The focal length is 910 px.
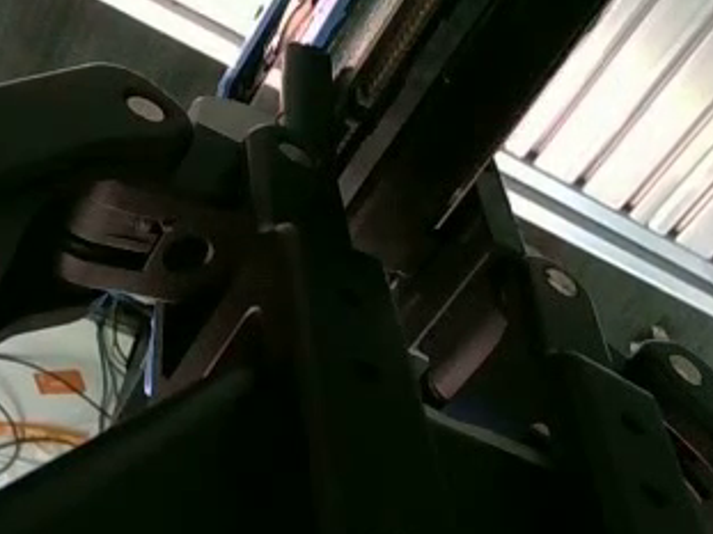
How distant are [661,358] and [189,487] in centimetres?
7.2

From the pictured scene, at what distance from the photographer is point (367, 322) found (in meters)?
0.093

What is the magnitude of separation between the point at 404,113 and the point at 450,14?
0.048 feet

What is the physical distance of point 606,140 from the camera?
595 millimetres

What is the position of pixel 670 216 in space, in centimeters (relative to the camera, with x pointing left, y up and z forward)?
(-21.3, 3.5, 62.8)

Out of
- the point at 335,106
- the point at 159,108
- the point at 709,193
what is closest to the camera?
the point at 159,108

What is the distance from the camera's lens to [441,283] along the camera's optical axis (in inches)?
5.16

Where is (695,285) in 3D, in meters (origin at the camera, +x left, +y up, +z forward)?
(-0.242, -0.012, 0.662)

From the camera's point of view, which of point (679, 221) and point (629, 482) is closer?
point (629, 482)

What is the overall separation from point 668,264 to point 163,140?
1.964 ft

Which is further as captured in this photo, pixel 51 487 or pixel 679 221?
pixel 679 221

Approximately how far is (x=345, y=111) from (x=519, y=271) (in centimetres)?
3.4

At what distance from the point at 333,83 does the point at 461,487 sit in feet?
0.238

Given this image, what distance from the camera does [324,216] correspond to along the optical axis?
0.106 meters

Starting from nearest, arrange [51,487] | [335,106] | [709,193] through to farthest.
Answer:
[51,487], [335,106], [709,193]

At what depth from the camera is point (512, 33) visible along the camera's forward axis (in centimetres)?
11.9

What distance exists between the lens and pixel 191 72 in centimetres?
144.4

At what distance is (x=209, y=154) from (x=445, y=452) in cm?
4.8

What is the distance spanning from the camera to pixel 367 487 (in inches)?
2.93

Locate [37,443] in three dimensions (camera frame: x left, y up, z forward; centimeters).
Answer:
(60.4, -33.4, 170.8)

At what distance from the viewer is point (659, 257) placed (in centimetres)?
64.9

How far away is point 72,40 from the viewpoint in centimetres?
140.9
